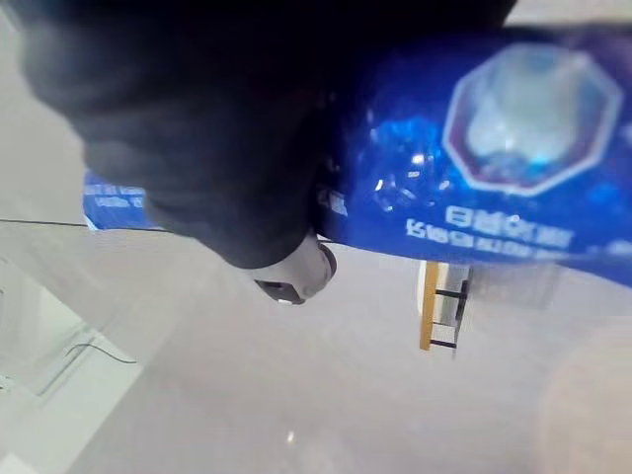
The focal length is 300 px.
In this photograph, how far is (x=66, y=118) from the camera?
0.045 metres

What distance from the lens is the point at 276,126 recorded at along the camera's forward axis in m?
0.056

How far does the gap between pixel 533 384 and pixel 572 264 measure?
2.193ft

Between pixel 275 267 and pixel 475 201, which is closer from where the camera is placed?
pixel 475 201

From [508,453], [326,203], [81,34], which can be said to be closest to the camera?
[81,34]

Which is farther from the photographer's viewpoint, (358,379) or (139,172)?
(358,379)

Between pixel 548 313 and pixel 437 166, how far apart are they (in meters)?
0.511

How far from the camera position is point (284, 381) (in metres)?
0.910

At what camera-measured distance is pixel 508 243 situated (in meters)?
0.062

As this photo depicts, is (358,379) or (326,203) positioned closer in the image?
(326,203)

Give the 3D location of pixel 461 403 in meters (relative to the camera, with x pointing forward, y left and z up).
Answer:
(0.680, -0.353, -0.356)

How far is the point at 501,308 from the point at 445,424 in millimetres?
476

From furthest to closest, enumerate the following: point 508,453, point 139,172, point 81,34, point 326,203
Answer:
point 508,453
point 326,203
point 139,172
point 81,34

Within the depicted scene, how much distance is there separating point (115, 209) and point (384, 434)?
41.38 inches

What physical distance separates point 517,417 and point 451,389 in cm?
14.9

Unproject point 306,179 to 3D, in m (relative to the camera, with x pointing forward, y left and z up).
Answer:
(0.073, 0.000, 0.017)

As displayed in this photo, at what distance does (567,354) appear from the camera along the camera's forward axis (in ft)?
1.558

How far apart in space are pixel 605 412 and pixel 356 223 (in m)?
0.772

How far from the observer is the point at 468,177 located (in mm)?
61

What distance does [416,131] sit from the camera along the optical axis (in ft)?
0.205

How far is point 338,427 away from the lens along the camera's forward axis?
3.238ft

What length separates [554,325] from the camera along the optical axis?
1.465 feet

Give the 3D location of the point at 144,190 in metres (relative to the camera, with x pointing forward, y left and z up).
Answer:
(0.061, 0.033, 0.012)
